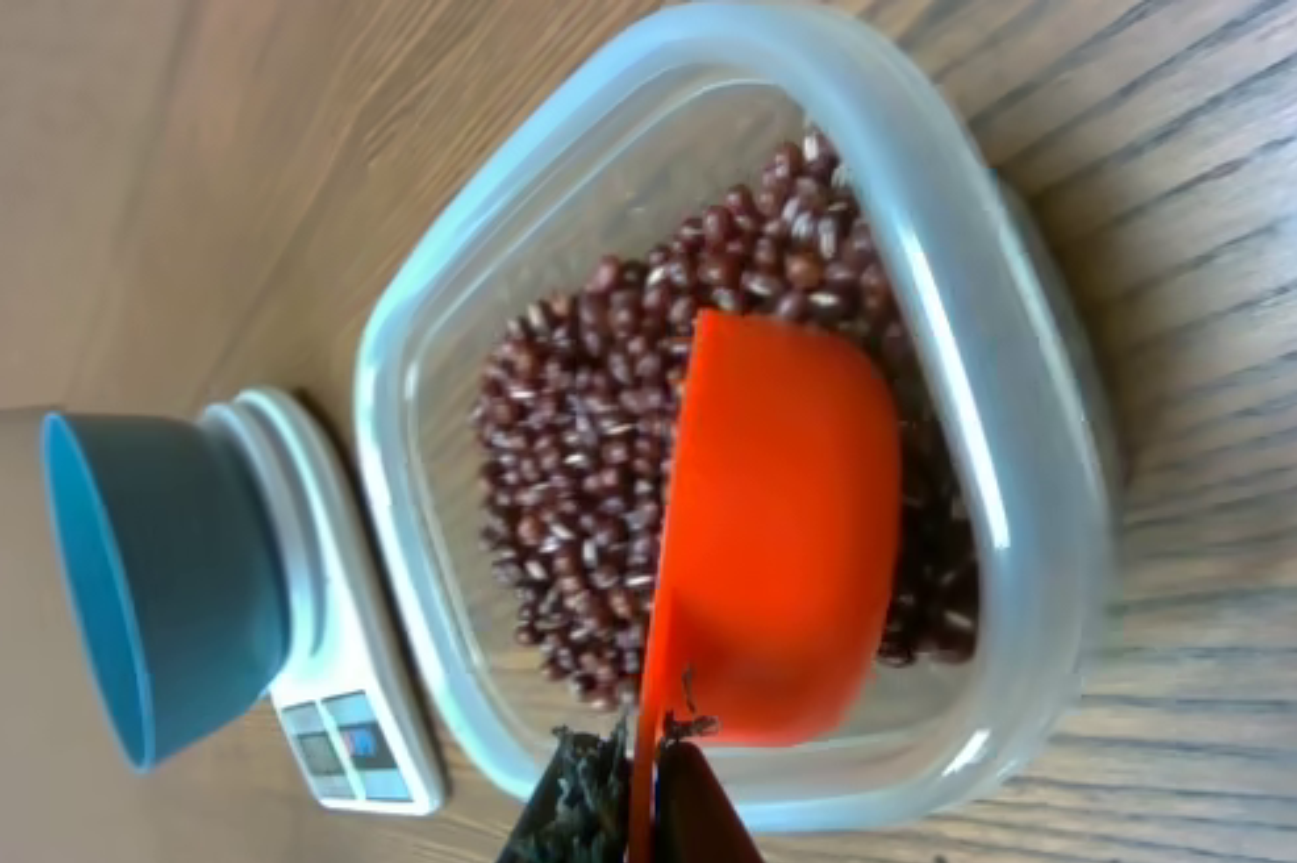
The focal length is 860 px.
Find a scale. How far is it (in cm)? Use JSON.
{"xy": [348, 709], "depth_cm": 40.3}
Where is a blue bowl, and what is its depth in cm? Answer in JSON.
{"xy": [161, 522], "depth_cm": 34.1}
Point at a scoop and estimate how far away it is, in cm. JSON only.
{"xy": [780, 540], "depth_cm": 10.6}
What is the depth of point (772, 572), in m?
0.105
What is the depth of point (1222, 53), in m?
0.129
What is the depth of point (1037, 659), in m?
0.093
